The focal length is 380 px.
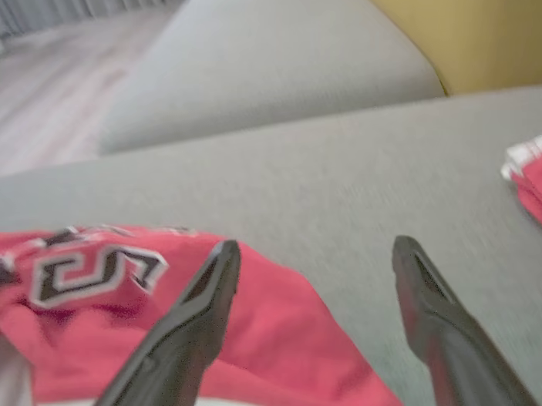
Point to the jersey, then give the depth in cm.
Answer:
(294,345), 16.7 cm

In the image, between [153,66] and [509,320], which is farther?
[153,66]

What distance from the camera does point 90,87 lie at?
1.910 meters

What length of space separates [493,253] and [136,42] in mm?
2619

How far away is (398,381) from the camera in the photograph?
0.173 meters

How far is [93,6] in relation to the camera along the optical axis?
3418 mm

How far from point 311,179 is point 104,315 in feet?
0.590

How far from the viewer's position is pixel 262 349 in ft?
0.551

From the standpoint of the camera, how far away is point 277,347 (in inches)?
6.61

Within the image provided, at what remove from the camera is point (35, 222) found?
34.4 cm

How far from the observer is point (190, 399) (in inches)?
2.87

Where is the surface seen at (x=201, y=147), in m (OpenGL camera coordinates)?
(-0.071, 0.057, -0.405)

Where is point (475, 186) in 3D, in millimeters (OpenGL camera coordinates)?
(149, 12, -264)

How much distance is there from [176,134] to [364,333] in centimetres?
46.0

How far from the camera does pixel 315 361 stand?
0.542ft

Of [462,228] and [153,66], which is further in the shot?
[153,66]

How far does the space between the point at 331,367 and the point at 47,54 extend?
308.6cm

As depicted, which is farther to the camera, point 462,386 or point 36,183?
point 36,183
